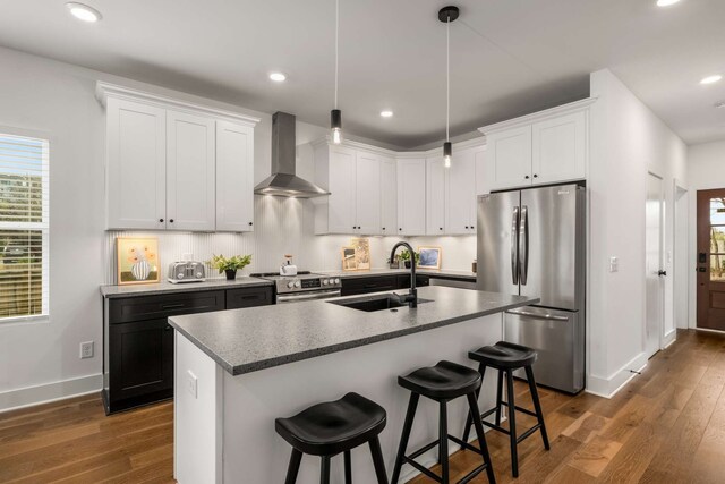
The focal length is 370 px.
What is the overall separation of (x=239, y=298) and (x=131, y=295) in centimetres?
88

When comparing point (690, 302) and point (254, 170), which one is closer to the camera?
point (254, 170)

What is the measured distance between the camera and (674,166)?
5.11 meters

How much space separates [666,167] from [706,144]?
5.13 feet

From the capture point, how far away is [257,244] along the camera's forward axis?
435cm

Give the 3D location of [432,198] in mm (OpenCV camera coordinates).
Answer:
(981, -606, 5262)

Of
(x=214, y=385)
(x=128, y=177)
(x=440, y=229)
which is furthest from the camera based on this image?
(x=440, y=229)

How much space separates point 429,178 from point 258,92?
2565 mm

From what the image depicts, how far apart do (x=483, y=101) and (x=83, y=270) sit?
4248mm

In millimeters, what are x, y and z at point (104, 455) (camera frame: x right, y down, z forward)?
(-1621, 1339, 2350)

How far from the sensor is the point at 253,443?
1.51m

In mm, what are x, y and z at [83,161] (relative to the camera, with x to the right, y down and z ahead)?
(-2483, -715, 3322)

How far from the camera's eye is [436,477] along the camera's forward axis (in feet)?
5.99

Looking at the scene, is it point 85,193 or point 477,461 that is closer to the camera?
point 477,461

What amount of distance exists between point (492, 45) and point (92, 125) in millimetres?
3502

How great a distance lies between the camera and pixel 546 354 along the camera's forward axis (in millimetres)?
3420

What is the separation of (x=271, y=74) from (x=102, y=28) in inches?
49.6

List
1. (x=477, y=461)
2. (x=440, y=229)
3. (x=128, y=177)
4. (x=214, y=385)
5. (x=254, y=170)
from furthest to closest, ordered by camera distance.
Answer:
(x=440, y=229) > (x=254, y=170) > (x=128, y=177) > (x=477, y=461) > (x=214, y=385)

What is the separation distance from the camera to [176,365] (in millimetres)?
2004

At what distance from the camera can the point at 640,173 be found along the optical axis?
3.97 metres

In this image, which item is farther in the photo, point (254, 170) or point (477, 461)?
point (254, 170)

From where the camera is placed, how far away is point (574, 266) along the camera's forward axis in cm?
327

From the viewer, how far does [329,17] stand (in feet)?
8.35
